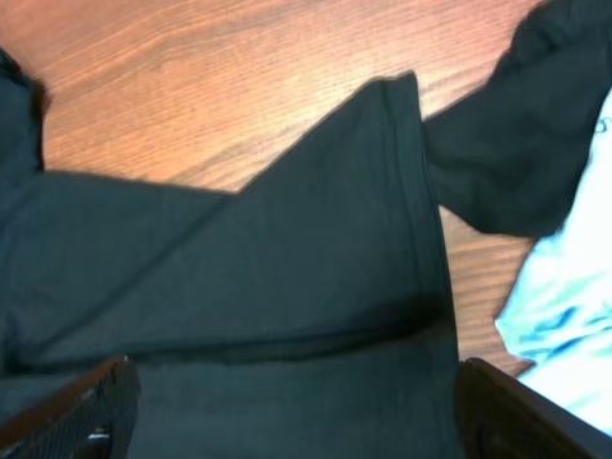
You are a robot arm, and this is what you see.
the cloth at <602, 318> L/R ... Right
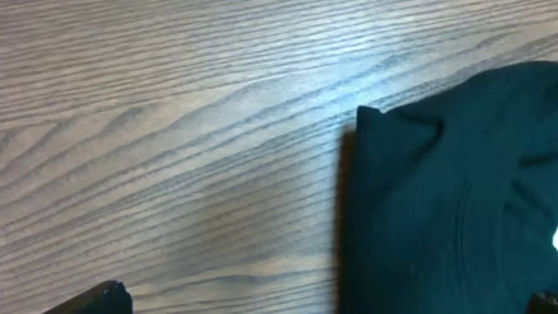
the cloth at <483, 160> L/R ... Right
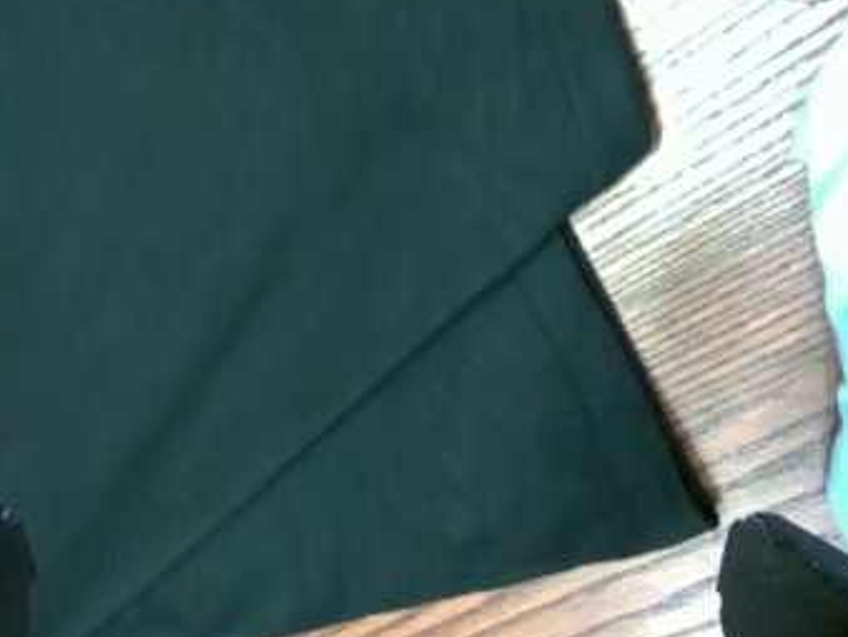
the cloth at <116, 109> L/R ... Left
